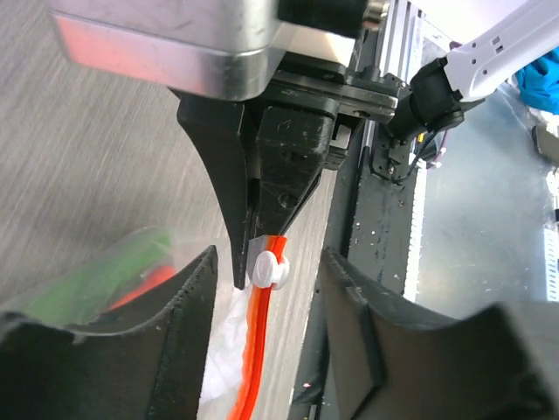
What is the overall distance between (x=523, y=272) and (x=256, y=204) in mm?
681

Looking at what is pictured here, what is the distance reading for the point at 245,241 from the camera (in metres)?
0.17

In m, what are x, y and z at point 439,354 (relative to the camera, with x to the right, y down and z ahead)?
(0.023, 0.020, 0.048)

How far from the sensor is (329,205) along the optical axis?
479 mm

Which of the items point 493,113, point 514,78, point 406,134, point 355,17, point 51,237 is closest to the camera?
point 355,17

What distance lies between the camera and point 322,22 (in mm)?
67

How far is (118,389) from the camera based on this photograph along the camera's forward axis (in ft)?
0.19

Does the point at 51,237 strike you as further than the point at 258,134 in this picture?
Yes

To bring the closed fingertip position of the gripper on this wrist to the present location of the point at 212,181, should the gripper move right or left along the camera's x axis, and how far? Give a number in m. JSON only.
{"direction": "left", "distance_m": 0.026}

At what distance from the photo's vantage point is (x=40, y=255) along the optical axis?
31.8 centimetres

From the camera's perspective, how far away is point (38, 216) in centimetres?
32.5

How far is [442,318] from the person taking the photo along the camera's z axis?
7.4 centimetres

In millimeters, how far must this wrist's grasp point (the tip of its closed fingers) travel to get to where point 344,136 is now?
64

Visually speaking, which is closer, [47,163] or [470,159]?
[47,163]

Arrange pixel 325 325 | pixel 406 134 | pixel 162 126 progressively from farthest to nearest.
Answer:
pixel 406 134
pixel 325 325
pixel 162 126

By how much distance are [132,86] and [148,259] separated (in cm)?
20.2

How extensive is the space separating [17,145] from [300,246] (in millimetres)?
323

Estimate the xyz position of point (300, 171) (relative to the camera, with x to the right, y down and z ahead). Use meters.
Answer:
(0.007, -0.014, 0.122)

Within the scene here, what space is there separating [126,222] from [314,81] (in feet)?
1.00

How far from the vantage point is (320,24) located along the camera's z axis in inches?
2.66

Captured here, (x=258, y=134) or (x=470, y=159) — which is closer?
(x=258, y=134)

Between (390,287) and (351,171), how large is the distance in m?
0.18

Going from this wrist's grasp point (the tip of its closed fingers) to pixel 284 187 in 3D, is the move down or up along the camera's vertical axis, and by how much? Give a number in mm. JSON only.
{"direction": "up", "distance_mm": 28}

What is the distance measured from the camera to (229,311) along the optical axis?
383mm

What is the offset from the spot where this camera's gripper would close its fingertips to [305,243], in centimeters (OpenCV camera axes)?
(3.6, 2.3, 29.8)

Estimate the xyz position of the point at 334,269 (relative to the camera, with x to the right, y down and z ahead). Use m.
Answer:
(0.018, 0.019, 0.116)

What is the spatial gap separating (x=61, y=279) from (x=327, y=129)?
32.0 cm
